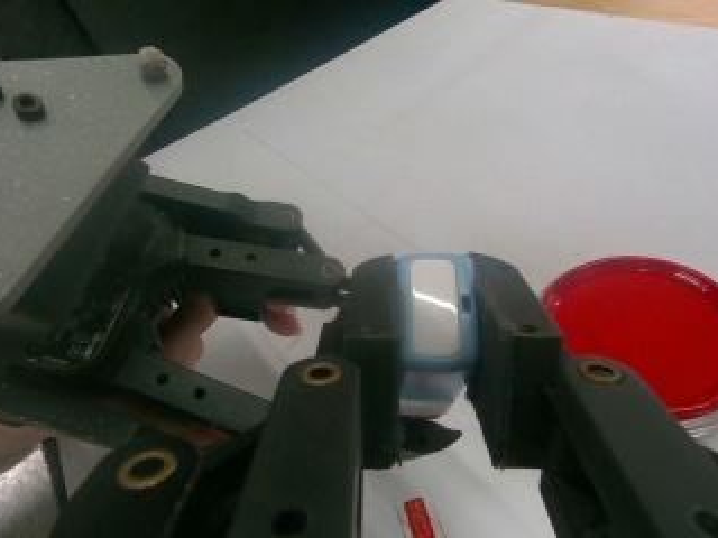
- camera-to-surface at (440, 409) distance (inches): 4
- the surface at (440, 409) distance from the surface at (633, 431) (inches): 2
- the surface at (680, 133) distance from viewpoint (inches): 11
- the surface at (674, 451) observed depth (inches): 2
- closer to camera (the surface at (674, 61) vs the surface at (553, 301)): surface at (553, 301)
- the surface at (633, 431) camera depth (inches): 2
- the surface at (400, 292) camera range (inches): 4
